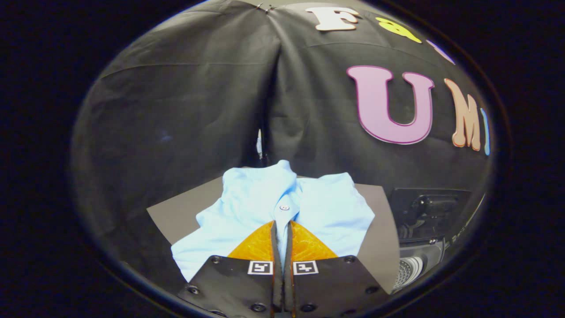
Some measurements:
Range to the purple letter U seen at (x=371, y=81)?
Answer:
around 12.8 inches
